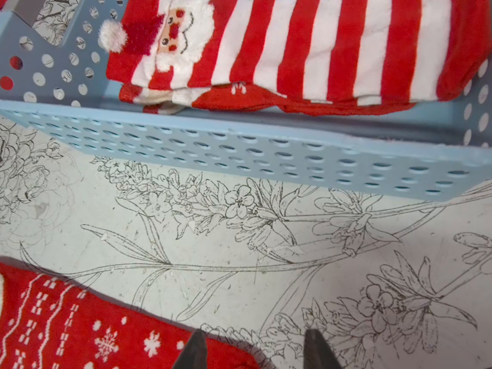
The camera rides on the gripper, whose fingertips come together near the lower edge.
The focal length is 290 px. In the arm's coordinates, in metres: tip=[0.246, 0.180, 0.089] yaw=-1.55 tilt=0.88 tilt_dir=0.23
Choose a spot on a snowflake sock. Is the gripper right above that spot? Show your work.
Snowflake sock: at (63, 363)
Where the gripper would land: (289, 333)
Error right in the picture: about -0.143 m
Error up in the picture: about -0.018 m
Picture right, in the arm's axes = (cos(yaw), sin(yaw)) = (cos(-1.55), sin(-1.55)) = (0.021, -1.000)
Picture up, in the arm's axes = (-sin(yaw), cos(yaw)) = (1.000, 0.021)
Move = error right * picture right + error up * picture up = -0.143 * (0.021, -1.000) + (-0.018) * (1.000, 0.021) = (-0.021, 0.143) m
Goal = tip + move = (0.246, 0.180) + (-0.021, 0.143) = (0.225, 0.323) m
Distance to move = sqrt((-0.021)^2 + 0.143^2) = 0.145 m
Lined up (within 0.02 m)? 0.145 >= 0.02, so no
